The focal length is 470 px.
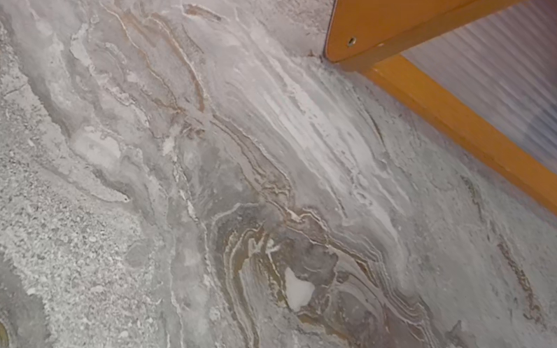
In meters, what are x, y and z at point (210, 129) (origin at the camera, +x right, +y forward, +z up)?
(-0.036, 0.244, 0.021)

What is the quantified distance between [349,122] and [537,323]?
206mm

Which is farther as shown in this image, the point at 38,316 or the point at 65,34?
the point at 65,34

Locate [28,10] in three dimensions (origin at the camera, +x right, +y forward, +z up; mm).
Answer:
(-109, 187, 69)

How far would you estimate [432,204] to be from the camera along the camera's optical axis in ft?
1.154

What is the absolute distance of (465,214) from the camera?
0.374m

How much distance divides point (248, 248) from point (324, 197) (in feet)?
0.200

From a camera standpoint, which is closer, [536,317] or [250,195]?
[250,195]

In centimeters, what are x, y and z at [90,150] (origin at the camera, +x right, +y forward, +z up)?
(-8.3, 19.8, 1.0)

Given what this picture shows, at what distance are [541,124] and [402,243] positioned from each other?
16.6cm

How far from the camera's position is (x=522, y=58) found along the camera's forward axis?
42.1 centimetres

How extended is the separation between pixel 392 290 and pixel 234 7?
18.1 cm

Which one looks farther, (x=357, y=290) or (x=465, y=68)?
(x=465, y=68)

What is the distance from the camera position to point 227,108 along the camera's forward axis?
0.254 meters

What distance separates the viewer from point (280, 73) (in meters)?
0.282

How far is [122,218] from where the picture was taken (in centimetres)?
20.5

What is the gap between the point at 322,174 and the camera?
29.2cm

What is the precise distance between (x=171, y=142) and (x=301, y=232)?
0.090m

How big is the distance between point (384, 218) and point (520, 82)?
166mm

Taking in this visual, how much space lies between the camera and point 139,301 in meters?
0.205

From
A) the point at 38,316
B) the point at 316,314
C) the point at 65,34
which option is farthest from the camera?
the point at 316,314

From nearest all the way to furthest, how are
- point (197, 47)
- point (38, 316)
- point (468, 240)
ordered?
point (38, 316)
point (197, 47)
point (468, 240)

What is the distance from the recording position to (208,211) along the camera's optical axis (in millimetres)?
237
